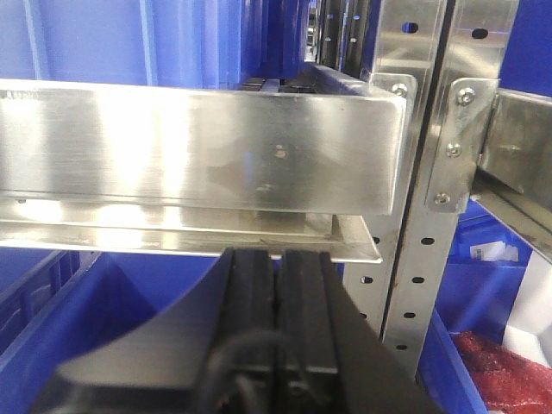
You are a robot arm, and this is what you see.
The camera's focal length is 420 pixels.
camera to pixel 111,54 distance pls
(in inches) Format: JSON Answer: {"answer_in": 9.5}
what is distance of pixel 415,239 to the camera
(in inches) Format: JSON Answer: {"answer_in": 16.5}
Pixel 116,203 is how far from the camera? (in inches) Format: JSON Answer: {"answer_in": 10.0}
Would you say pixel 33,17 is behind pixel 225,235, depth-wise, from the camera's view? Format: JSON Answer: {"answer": false}
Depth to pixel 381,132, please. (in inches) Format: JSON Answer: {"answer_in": 9.4}
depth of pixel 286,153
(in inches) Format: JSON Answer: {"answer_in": 9.6}
